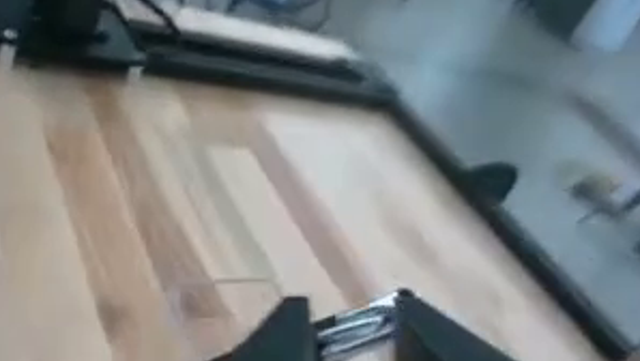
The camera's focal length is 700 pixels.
If you measured from the camera, would point <572, 237> or point <293, 24> be closer?
Point <572, 237>

What's the length of the vector from point <155, 218> to point <256, 46> (cm)? No need to be exact.
33 cm

What's the range from the camera to point <155, 218> (cm)? No need to be exact.
46 cm

How far away from the viewer does point <256, 46> sit (cm)? No need to be exact.
75 cm

